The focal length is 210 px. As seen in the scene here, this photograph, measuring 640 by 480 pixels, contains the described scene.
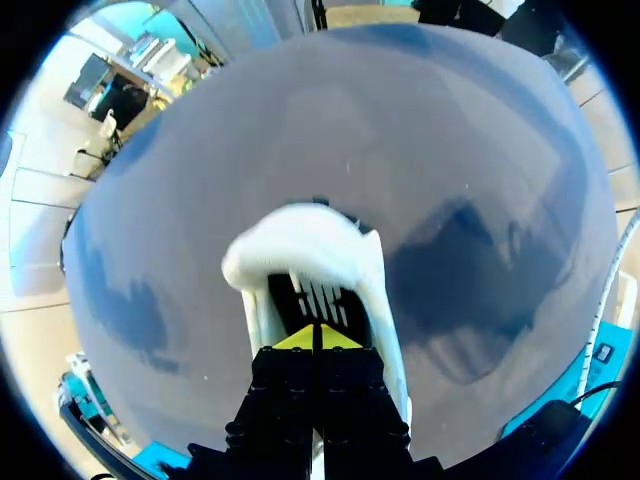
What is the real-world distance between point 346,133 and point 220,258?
0.560 feet

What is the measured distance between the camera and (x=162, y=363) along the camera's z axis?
0.208 metres

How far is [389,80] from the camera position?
0.561ft

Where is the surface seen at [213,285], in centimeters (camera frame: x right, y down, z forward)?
(-10.7, 4.1, 19.4)

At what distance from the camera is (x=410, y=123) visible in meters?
0.168

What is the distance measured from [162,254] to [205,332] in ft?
0.354

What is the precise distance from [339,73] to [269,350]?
0.261 m

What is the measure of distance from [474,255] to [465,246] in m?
0.014

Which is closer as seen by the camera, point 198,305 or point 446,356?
point 446,356

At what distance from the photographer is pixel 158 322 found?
20.8cm

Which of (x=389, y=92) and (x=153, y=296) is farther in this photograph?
(x=153, y=296)

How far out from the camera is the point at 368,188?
6.84 inches

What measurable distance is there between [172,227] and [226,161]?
0.101 meters

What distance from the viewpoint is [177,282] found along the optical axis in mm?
202

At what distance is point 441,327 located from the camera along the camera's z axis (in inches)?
6.31

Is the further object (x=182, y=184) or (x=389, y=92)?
(x=182, y=184)

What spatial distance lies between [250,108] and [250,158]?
0.068 m

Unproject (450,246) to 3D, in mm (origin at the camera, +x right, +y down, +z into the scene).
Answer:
(117, 1, 162)

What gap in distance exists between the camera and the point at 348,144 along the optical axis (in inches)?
6.97

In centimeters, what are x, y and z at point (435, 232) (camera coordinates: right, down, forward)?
(10.2, -1.1, 16.4)

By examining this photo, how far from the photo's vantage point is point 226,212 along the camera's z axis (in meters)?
0.193
